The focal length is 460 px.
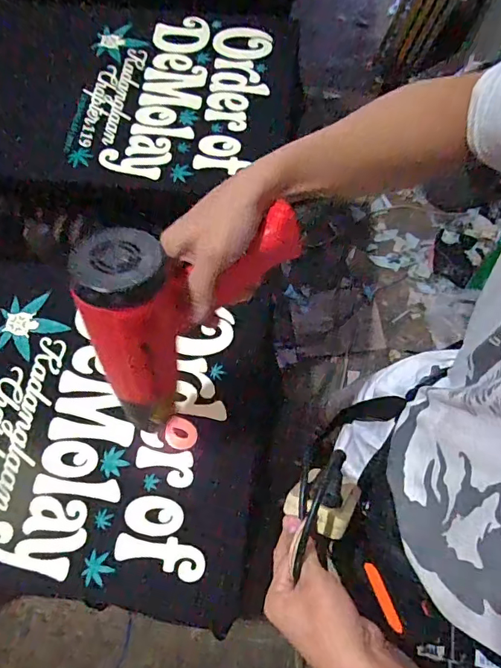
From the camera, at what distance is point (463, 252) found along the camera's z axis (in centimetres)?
167.3

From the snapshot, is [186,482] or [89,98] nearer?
[186,482]

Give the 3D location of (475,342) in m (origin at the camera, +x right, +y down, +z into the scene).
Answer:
(0.194, 0.008, 0.396)

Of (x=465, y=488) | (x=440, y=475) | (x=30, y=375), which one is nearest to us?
(x=465, y=488)

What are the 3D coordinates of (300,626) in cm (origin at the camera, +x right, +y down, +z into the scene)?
(3.8, 22.4, 35.1)

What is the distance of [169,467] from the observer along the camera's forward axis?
54.7cm

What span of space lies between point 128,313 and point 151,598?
0.34 metres

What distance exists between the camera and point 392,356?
1.46 metres

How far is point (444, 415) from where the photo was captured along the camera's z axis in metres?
0.40

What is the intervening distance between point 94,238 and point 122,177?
0.42 metres

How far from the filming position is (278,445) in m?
0.57

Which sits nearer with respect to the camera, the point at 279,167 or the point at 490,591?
the point at 490,591

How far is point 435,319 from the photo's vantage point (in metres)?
1.45

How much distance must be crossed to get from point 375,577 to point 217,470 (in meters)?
0.21

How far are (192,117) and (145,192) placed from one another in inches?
5.67

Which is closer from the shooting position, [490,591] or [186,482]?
[490,591]

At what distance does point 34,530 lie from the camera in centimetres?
52.2

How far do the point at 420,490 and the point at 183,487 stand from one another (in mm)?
268

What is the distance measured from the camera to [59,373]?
0.59 meters

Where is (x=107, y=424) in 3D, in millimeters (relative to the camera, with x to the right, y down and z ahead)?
(-177, 113, 568)

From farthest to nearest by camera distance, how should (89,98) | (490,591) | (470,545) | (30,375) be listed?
(89,98) → (30,375) → (470,545) → (490,591)

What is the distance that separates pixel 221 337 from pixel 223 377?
52 mm

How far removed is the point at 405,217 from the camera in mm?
1692
